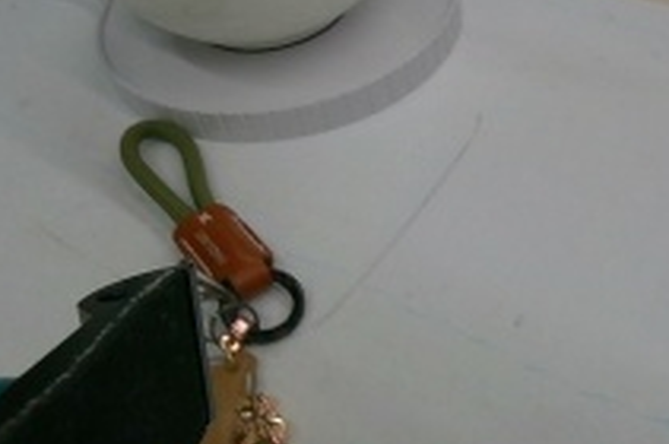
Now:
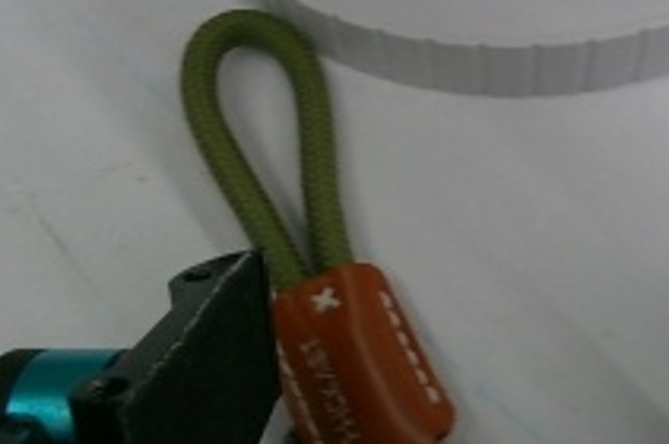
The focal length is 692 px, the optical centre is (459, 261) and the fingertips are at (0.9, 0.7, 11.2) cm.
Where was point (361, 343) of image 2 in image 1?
[225, 231]
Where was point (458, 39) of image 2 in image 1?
[259, 111]
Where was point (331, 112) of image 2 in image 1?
[201, 159]
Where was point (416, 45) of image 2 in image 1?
[238, 118]
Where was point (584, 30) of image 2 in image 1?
[316, 97]
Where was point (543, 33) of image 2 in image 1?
[298, 102]
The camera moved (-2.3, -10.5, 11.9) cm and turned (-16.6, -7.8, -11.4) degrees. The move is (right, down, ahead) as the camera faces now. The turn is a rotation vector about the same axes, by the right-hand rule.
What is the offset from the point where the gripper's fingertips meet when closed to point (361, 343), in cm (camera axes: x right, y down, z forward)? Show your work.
Same point in image 1: (225, 231)
Lens distortion: small
Corrected for the turn = (225, 231) rotated by (16.6, 7.8, 11.4) degrees = (345, -11)
Shift in y = -11 - 343 = -354 px
Pixels from centre = -11 - 261 = -272 px
Depth = (focal length · move down - pixels from centre · move ahead) / shift = (692 · (-10.5) - (-272) · 11.9) / (-354) = (-7266 - (-3236.8)) / (-354) = -4029.2 / (-354) = 11.4 cm
Right of the camera = (x - centre x) · depth / focal length = (361 - 459) · 11.4 / 692 = -1.6 cm
Down from the camera = (y - centre y) · depth / focal length = (343 - 261) · 11.4 / 692 = 1.4 cm
Offset = (right, down, depth) - fingertips = (-1.6, 1.4, 11.4) - (0.9, 0.7, 11.2) = (-2.5, 0.7, 0.2) cm
Between the fingers? maybe
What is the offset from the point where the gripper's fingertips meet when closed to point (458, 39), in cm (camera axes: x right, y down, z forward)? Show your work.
Same point in image 1: (259, 111)
Lens distortion: small
Corrected for the turn = (259, 111) rotated by (16.6, 7.8, 11.4) degrees = (397, -143)
Shift in y = -143 - 39 = -182 px
Pixels from centre = -143 - 261 = -404 px
Depth = (focal length · move down - pixels from centre · move ahead) / shift = (692 · (-10.5) - (-404) · 11.9) / (-182) = (-7266 - (-4807.6)) / (-182) = -2458.4 / (-182) = 13.5 cm
Right of the camera = (x - centre x) · depth / focal length = (458 - 459) · 13.5 / 692 = 0.0 cm
Down from the camera = (y - centre y) · depth / focal length = (39 - 261) · 13.5 / 692 = -4.3 cm
Offset = (right, down, depth) - fingertips = (0.0, -4.3, 13.5) - (0.9, 0.7, 11.2) = (-0.9, -5.0, 2.3) cm
Between the fingers? no
